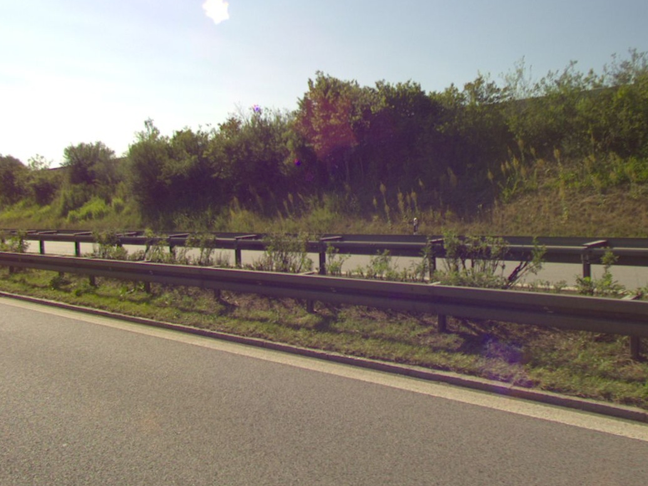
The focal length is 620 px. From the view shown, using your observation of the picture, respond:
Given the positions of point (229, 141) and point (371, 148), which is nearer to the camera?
point (371, 148)

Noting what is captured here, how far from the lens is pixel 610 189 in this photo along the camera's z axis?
2318 cm

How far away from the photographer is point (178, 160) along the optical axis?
143ft

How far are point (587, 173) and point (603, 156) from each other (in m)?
1.11

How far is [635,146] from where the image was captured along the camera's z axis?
2436 centimetres

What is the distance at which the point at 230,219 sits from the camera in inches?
1467

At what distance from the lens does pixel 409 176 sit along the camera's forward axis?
3091 cm

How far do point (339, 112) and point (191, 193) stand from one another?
13.9 metres

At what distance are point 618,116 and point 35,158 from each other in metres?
63.6

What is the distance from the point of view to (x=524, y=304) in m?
5.85

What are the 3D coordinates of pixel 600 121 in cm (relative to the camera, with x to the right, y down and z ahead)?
(1153, -491, 2561)

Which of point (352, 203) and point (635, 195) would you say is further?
point (352, 203)

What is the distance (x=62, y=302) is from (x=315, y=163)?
25.3 m

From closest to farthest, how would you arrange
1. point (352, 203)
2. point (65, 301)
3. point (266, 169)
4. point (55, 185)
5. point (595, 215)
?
point (65, 301)
point (595, 215)
point (352, 203)
point (266, 169)
point (55, 185)

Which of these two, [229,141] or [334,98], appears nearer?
[334,98]

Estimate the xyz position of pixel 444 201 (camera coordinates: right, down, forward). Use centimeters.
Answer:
(544, -179, 2784)

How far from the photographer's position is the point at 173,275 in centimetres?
970

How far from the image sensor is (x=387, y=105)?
101ft

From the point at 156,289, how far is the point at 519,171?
20022 millimetres

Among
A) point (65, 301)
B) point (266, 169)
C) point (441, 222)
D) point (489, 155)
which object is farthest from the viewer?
point (266, 169)

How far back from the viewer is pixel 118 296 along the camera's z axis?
11.0 metres

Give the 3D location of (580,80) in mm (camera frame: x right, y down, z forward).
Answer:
(11145, -6862, 26653)

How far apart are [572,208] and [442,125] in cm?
862
